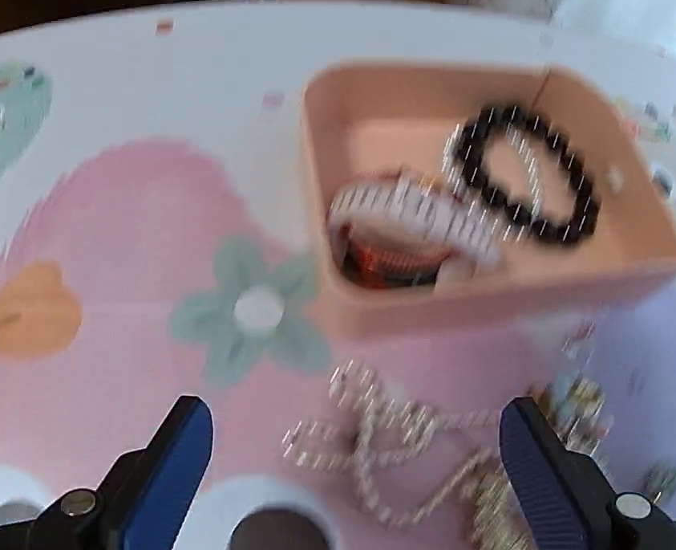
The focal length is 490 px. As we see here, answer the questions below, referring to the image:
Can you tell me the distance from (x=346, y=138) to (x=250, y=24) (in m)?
0.128

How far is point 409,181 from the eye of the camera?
0.181 meters

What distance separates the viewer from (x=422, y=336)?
21.7 cm

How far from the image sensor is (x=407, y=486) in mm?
186

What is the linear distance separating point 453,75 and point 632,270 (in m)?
0.135

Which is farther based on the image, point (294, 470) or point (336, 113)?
point (336, 113)

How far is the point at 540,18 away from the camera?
1.663 feet

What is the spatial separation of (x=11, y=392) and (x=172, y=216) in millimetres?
116

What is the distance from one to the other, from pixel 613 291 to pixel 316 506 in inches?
6.53

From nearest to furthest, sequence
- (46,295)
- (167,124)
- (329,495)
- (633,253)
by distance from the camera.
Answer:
(329,495) → (46,295) → (633,253) → (167,124)

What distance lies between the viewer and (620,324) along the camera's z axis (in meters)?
0.230

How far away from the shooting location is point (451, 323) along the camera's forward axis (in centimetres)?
21.1

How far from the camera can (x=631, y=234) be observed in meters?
0.237

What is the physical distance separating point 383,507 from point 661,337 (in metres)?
0.178

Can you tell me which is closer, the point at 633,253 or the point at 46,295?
the point at 46,295

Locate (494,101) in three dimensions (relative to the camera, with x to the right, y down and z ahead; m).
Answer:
(0.090, -0.101, 0.263)

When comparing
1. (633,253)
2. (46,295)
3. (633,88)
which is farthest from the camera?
(633,88)

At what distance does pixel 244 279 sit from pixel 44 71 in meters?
0.219

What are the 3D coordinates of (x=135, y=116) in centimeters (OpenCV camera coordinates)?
(-11.8, -9.2, 26.0)

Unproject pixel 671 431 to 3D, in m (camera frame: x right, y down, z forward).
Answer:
(0.173, 0.081, 0.205)

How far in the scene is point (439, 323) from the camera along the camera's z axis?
8.19 inches

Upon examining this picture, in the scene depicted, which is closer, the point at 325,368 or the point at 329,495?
the point at 329,495

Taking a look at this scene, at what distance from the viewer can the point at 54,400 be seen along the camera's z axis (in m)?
0.185
